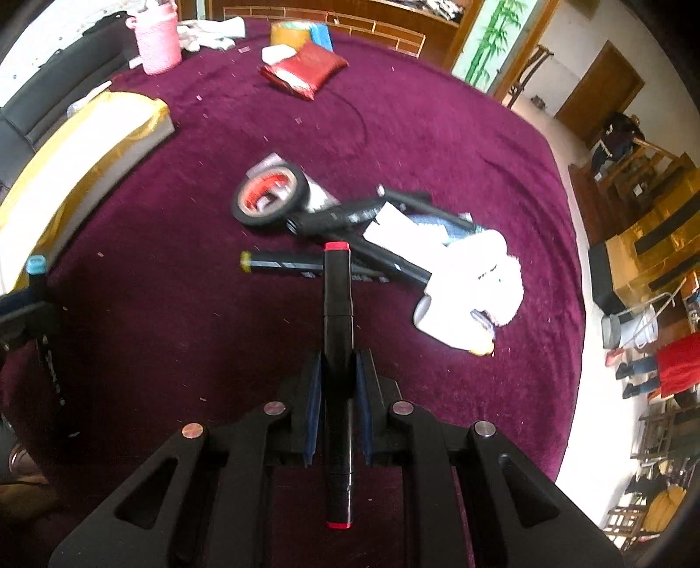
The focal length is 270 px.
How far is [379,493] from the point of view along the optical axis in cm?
15.2

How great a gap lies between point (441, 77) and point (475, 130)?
0.668 feet

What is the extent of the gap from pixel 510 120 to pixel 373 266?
1.678 ft

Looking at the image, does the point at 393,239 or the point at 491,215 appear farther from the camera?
the point at 491,215

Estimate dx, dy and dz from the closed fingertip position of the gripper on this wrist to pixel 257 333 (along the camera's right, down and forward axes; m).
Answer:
(-0.057, -0.003, 0.055)

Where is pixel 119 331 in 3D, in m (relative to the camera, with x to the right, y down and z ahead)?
(-0.175, 0.036, 0.163)

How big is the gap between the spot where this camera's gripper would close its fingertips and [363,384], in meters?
0.034

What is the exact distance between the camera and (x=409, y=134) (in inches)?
11.67

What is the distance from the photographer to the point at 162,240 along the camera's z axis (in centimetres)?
19.7

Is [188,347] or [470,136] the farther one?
[470,136]

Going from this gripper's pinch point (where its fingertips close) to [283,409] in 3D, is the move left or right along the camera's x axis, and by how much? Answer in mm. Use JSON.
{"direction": "left", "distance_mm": 18}

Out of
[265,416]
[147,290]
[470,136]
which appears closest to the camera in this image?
[265,416]

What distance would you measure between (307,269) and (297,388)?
114 millimetres

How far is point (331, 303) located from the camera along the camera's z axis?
124mm

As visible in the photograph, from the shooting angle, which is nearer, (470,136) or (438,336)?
(438,336)

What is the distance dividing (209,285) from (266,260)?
4.9 centimetres

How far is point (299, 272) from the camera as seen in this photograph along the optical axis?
0.198m

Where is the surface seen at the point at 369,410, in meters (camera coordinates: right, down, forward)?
(0.011, 0.041, 0.082)

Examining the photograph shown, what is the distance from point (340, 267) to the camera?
0.132 metres

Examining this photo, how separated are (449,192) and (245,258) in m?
0.222

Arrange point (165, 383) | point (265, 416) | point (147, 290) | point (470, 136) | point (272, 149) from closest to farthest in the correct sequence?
point (265, 416) → point (165, 383) → point (147, 290) → point (272, 149) → point (470, 136)

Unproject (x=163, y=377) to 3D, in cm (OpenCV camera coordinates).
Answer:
(-12.6, 6.6, 16.0)

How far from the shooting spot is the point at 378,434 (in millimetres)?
72

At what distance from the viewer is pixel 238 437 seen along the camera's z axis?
0.065m

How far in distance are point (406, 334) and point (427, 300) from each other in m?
0.033

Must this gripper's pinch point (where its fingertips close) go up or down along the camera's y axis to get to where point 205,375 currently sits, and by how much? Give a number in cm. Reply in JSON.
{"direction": "down", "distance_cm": 2.6}

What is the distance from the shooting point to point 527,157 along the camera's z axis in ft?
1.134
